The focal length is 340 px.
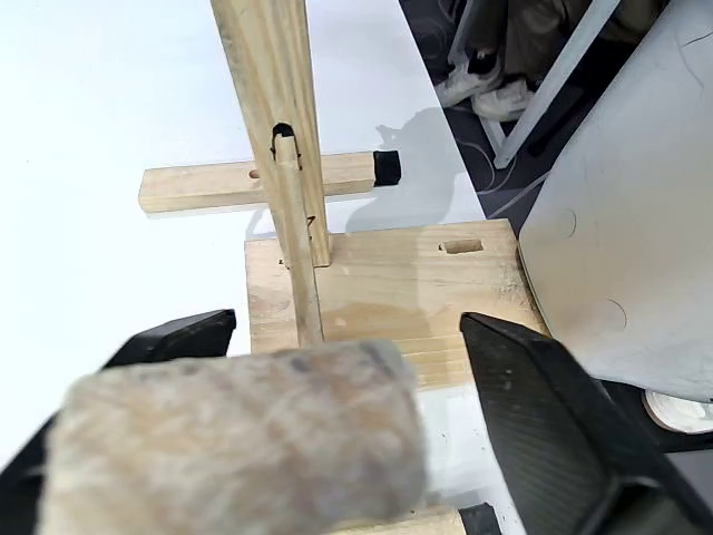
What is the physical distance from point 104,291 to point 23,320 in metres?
0.061

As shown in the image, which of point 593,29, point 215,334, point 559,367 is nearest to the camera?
point 559,367

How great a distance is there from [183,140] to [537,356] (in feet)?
1.282

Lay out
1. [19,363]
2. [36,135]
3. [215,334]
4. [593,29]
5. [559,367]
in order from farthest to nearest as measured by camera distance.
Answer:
[593,29]
[36,135]
[19,363]
[215,334]
[559,367]

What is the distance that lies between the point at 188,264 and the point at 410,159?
249mm

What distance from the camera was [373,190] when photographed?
1.140ft

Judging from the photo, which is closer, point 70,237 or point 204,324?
point 204,324

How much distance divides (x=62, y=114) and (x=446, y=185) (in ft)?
1.327

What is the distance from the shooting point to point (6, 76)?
1.172ft

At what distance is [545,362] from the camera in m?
0.065

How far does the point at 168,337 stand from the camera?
0.227 ft

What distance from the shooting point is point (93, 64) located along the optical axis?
376mm

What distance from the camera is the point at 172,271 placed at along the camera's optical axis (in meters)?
0.294

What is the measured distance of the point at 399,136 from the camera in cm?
38.0

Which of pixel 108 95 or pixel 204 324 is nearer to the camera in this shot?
pixel 204 324

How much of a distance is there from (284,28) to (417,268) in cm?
18.8

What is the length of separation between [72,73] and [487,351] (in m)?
0.515

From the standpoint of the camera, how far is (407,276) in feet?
0.856

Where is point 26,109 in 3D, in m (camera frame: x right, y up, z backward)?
(-0.342, 0.189, -0.343)

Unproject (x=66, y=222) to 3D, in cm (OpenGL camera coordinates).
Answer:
(-25.8, 6.2, -30.2)

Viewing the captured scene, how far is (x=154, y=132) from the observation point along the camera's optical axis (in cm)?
34.9

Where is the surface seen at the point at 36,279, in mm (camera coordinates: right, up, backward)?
(-265, 11, -279)

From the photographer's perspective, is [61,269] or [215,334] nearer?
[215,334]
